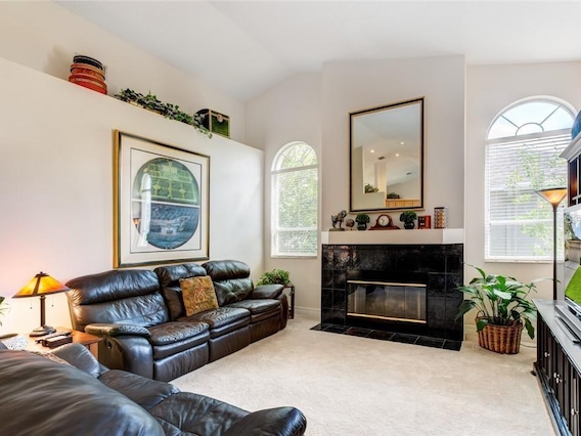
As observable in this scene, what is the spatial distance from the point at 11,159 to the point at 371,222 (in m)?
4.16

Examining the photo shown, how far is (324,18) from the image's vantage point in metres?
4.03

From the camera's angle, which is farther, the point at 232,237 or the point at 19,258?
the point at 232,237

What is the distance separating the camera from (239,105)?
623cm

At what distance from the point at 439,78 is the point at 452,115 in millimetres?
549

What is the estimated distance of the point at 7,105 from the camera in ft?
9.57

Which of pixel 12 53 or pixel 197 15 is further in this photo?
pixel 197 15

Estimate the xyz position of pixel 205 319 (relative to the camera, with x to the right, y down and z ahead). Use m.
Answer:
(-0.91, 1.08, 3.58)

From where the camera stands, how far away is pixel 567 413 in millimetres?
2059

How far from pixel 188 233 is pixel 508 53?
4.71 m

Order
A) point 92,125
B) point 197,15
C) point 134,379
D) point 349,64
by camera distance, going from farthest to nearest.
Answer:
point 349,64 → point 197,15 → point 92,125 → point 134,379

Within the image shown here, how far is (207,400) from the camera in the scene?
1824 mm

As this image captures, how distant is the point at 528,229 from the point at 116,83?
550cm

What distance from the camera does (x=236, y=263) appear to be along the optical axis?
497 cm

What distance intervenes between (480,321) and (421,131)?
2.50m

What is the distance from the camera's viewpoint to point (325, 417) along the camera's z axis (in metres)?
2.44

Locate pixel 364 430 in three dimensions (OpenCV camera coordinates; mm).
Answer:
(502, 1434, 2255)

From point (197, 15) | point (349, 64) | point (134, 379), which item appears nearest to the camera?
point (134, 379)

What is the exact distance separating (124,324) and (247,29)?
12.8 ft

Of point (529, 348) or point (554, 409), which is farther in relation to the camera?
point (529, 348)

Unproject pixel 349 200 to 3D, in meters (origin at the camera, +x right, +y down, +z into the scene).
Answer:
(0.89, -0.27, 5.05)

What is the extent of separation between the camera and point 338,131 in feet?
17.0

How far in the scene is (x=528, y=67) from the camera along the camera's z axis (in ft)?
14.0
